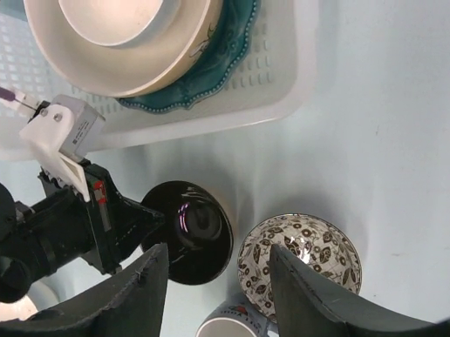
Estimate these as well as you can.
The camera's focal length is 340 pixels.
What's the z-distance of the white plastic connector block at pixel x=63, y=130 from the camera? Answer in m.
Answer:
0.243
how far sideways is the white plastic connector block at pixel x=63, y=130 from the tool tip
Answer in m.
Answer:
left 0.112
